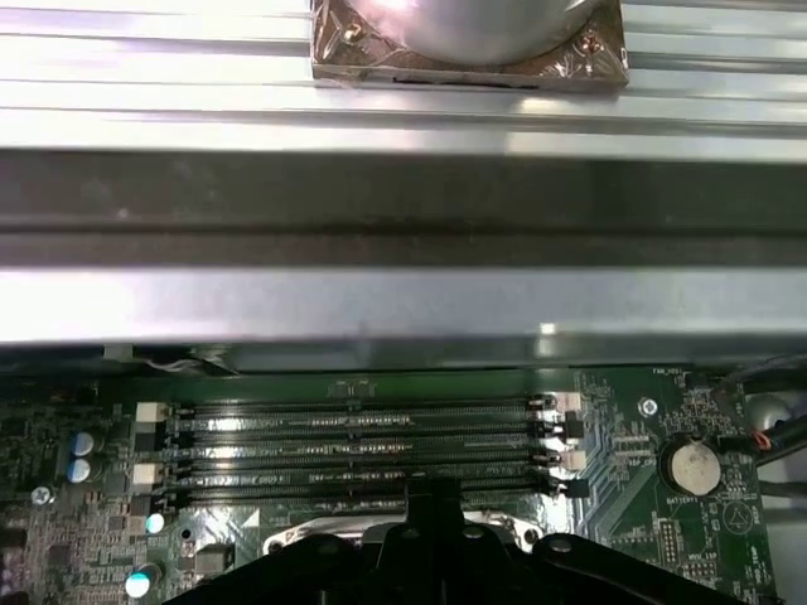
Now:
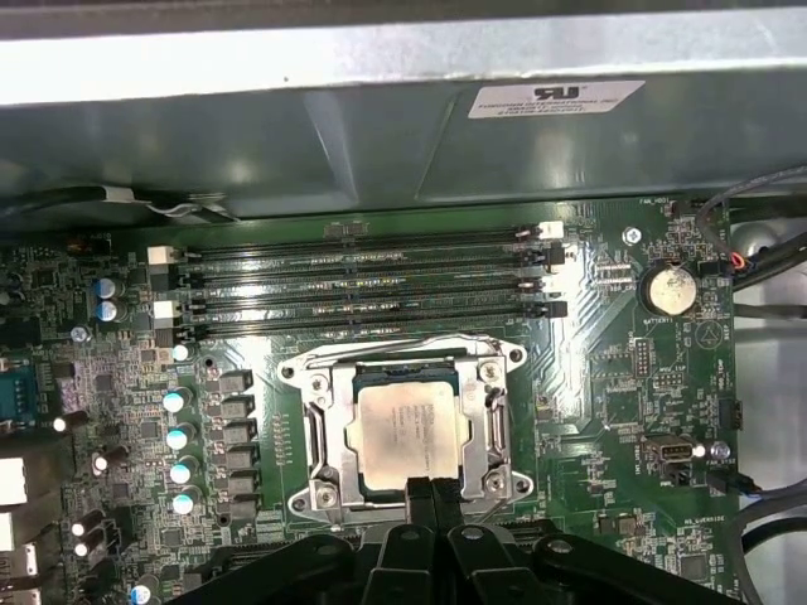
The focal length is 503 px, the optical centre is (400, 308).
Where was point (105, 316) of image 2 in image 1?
[75, 477]
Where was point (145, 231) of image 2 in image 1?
[137, 381]
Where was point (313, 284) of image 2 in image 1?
[312, 447]
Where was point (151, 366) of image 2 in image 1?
[119, 536]
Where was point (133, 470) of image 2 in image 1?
out of view
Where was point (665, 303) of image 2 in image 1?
[688, 481]
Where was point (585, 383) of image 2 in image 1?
hidden
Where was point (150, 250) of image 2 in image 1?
[140, 405]
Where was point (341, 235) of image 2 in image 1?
[346, 395]
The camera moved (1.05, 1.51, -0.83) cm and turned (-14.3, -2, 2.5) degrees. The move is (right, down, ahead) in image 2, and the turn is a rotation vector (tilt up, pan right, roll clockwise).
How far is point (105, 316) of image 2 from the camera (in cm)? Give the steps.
In image 1: (75, 477)
Lens distortion: small
Corrected for the turn = (75, 477) rotated by (14.3, 2, -2.5) degrees = (120, 356)
Parallax in y = 356 - 316 = 40 px
Pixels from centre = 356 - 308 = 48 px
Depth = (focal length * move down - pixels from centre * move ahead) / parallax = (503 * 1.51 - 48 * (-0.83)) / 40 = (759.53 - (-39.84)) / 40 = 799.37 / 40 = 20.0 cm
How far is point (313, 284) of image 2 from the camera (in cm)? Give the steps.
In image 1: (312, 447)
Lens distortion: small
Corrected for the turn = (312, 447) rotated by (14.3, 2, -2.5) degrees = (336, 321)
Parallax in y = 321 - 284 = 37 px
Pixels from centre = 321 - 308 = 13 px
Depth = (focal length * move down - pixels from centre * move ahead) / parallax = (503 * 1.51 - 13 * (-0.83)) / 37 = (759.53 - (-10.79)) / 37 = 770.32 / 37 = 20.8 cm
